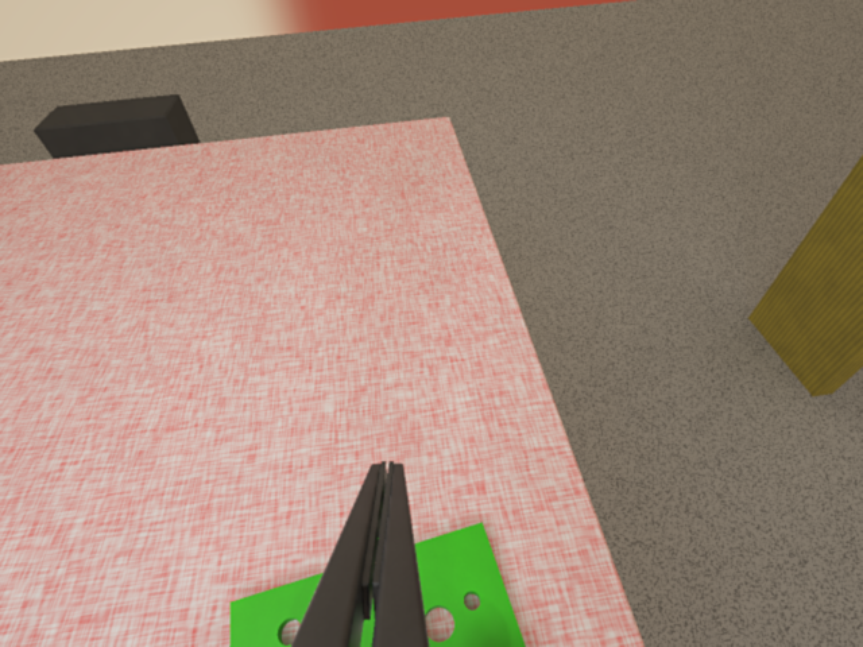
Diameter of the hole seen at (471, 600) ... 0.010 m
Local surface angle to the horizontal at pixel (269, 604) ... 0 deg
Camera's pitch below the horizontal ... 48 deg
